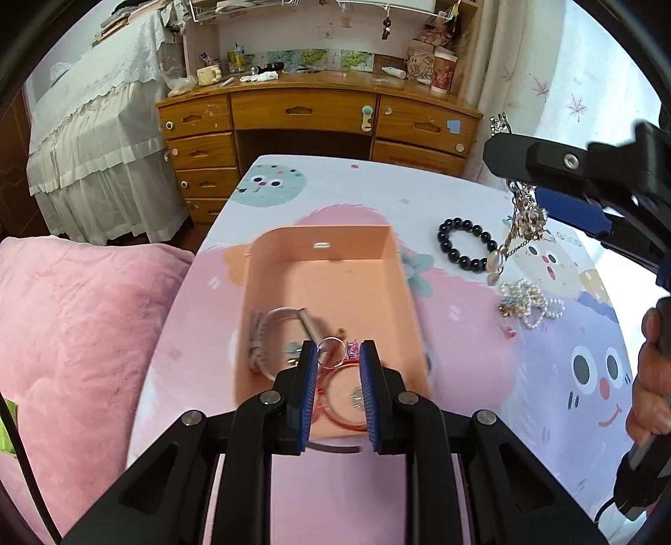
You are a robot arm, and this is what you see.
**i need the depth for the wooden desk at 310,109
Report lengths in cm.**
69.2 cm

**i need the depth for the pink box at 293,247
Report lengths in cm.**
25.3 cm

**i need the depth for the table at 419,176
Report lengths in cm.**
39.5 cm

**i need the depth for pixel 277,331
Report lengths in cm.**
21.9 cm

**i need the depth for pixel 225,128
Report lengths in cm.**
75.5 cm

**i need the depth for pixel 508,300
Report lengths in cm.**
24.6 cm

